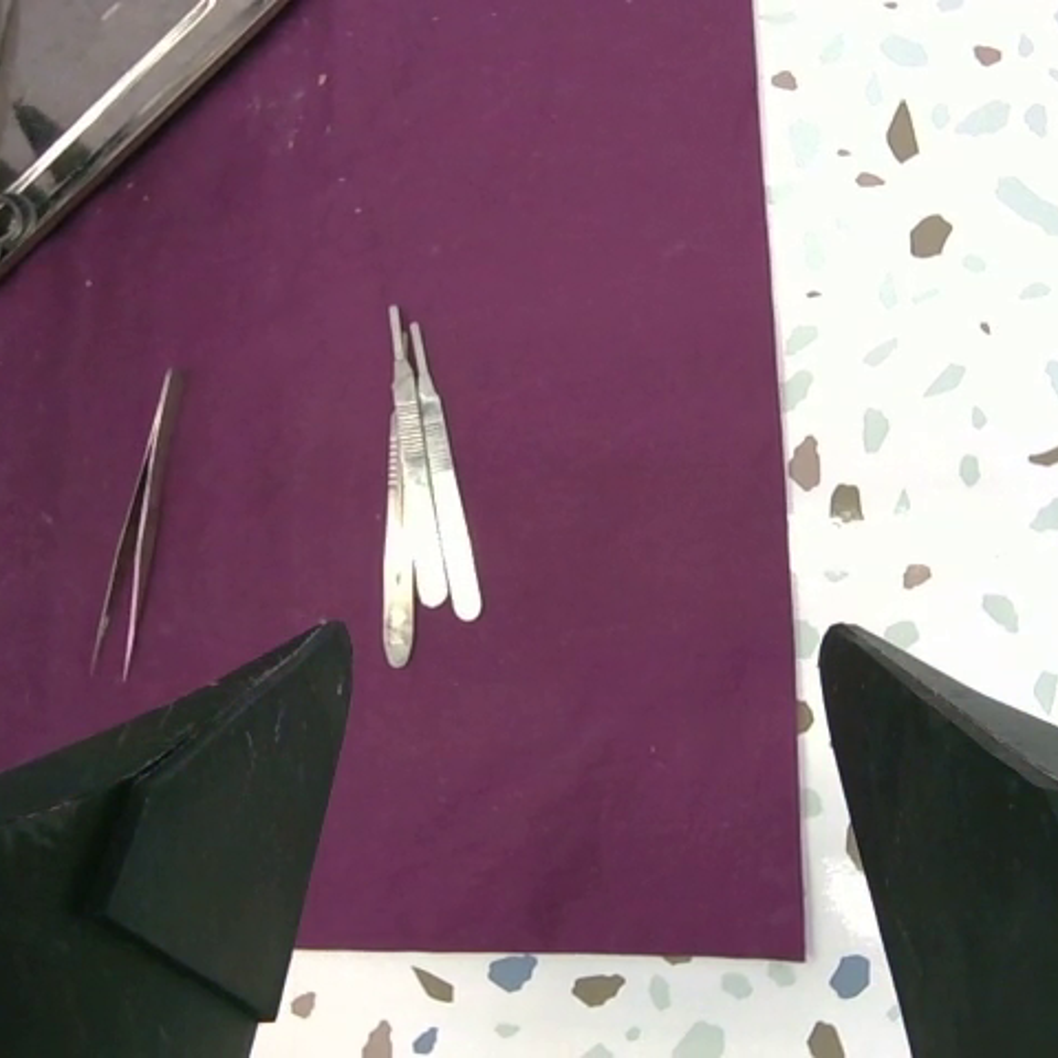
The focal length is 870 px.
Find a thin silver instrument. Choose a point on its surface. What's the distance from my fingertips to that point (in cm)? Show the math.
Where the fingertips would meet: pixel (585, 647), depth ~ 14.9 cm
Thin silver instrument: pixel (455, 541), depth ~ 33.9 cm
Ahead = object depth - fingertip depth = 33.9 - 14.9 = 19.0 cm
Right of the fingertips ~ -5.3 cm
Down from the fingertips ~ -1.8 cm
Straight-line distance = sqrt(ahead**2 + right**2 + down**2) = sqrt(19.0**2 + (-5.3)**2 + (-1.8)**2) = 19.8 cm
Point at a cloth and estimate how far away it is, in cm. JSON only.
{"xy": [534, 175], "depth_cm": 35.8}
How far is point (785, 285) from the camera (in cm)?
33.6
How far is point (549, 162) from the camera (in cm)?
35.7
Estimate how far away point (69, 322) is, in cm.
38.3
